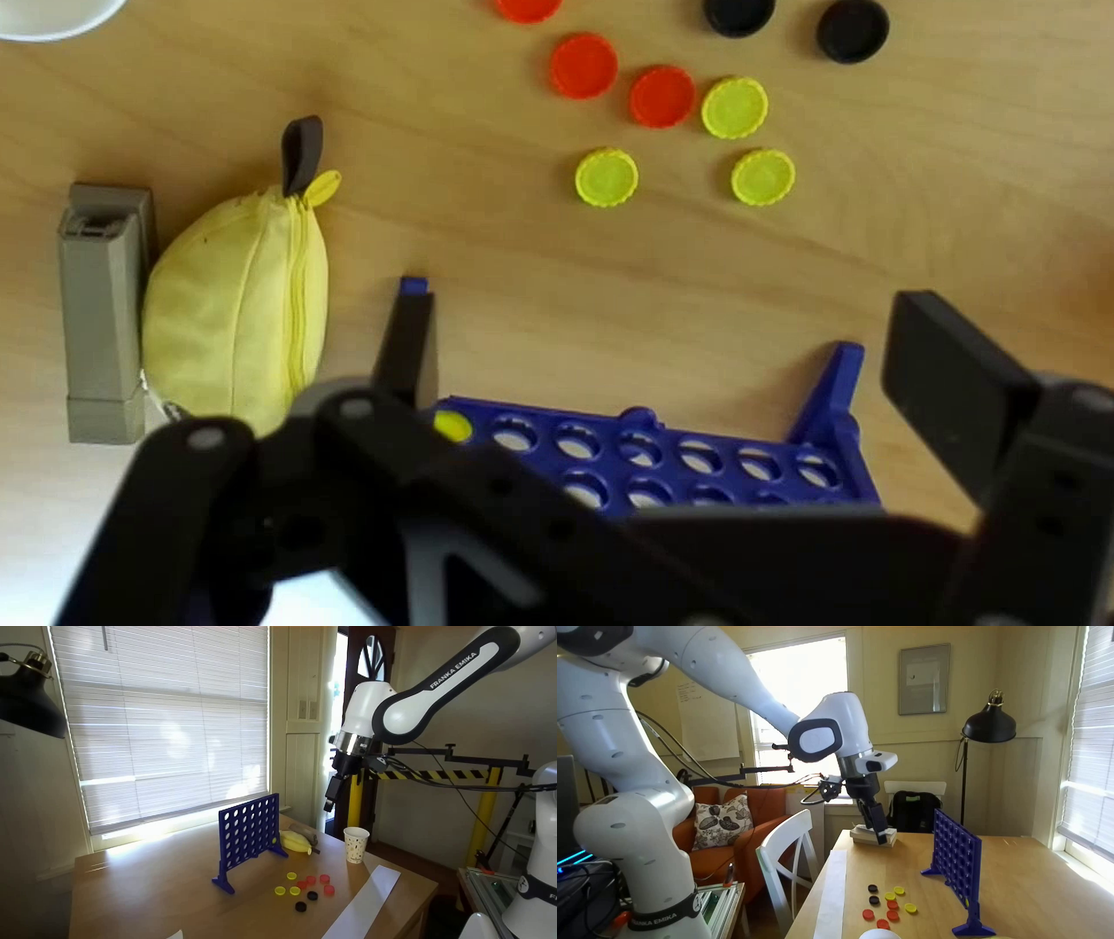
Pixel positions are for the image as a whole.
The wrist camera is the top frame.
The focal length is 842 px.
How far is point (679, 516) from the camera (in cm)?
9.9
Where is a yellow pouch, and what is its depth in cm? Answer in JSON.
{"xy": [239, 307], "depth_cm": 41.6}
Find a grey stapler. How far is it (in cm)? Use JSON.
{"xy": [102, 329], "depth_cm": 42.0}
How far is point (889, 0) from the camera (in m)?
0.387
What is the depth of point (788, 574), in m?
0.088
